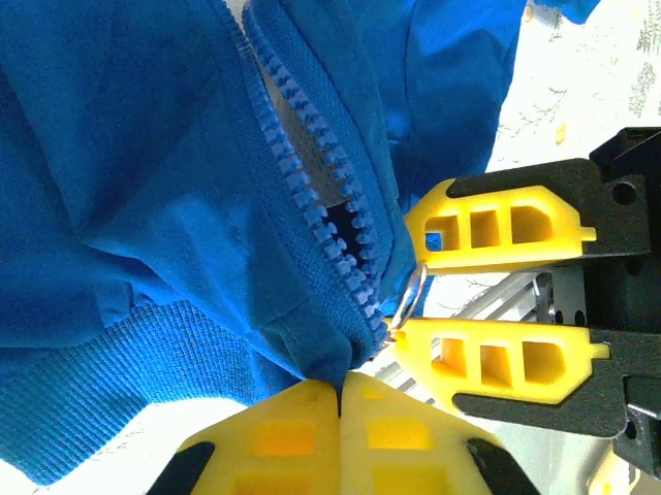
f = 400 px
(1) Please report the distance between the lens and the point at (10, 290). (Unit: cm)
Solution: About 9.2 centimeters.
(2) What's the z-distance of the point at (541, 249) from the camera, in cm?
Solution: About 10.6 centimeters.
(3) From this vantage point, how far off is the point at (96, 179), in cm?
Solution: About 9.3 centimeters.
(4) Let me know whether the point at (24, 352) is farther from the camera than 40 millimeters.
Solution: Yep.
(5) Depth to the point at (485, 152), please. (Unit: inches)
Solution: About 8.3 inches.
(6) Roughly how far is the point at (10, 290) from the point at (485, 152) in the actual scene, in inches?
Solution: About 8.0 inches.
